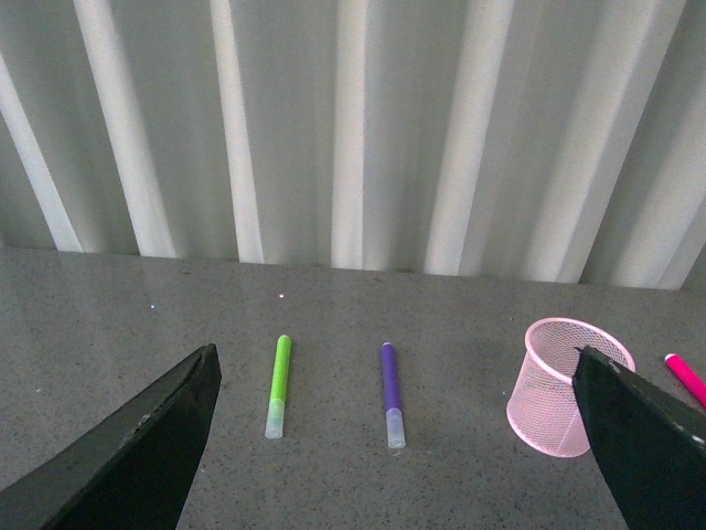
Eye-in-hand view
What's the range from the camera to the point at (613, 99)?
About 52.5 centimeters
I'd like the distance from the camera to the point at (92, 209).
About 67.6 centimeters
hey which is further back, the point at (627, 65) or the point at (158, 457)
The point at (627, 65)
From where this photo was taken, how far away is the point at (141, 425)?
About 7.1 centimeters
